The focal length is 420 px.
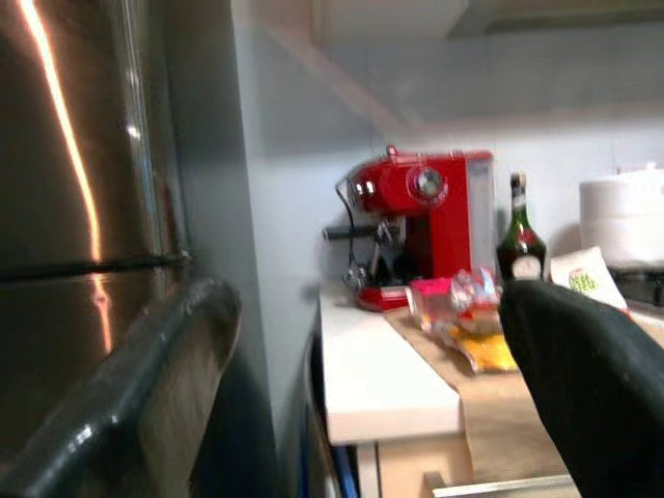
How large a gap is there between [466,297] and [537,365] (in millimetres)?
430

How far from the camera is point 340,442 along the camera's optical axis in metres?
0.398

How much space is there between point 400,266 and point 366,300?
12.5 cm

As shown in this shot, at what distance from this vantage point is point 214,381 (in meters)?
0.088

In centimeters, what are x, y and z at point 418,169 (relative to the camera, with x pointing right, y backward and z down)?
(14.2, -72.1, -13.3)

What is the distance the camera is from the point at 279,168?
0.916 m

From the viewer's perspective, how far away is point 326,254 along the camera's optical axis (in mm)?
952

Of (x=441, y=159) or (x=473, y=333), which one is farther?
(x=441, y=159)

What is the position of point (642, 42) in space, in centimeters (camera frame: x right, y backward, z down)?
(66.7, -91.3, -44.7)

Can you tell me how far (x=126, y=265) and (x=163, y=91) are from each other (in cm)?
16.3

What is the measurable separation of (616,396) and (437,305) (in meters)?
0.545

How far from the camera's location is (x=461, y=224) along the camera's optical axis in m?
0.742

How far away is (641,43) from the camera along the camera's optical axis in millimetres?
913

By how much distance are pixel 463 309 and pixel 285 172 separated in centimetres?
55.2

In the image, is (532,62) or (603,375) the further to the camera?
(532,62)

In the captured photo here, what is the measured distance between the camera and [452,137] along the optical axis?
3.033 feet

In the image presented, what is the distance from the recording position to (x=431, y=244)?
753mm

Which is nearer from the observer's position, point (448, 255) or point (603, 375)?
point (603, 375)

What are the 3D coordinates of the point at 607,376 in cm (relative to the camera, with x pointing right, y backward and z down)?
(4.1, -6.4, 1.9)

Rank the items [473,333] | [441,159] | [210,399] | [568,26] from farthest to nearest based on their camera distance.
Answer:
[568,26] → [441,159] → [473,333] → [210,399]

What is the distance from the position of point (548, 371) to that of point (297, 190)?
0.866 m

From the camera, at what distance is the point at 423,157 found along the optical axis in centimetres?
73.1

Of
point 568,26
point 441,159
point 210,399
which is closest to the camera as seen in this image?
point 210,399
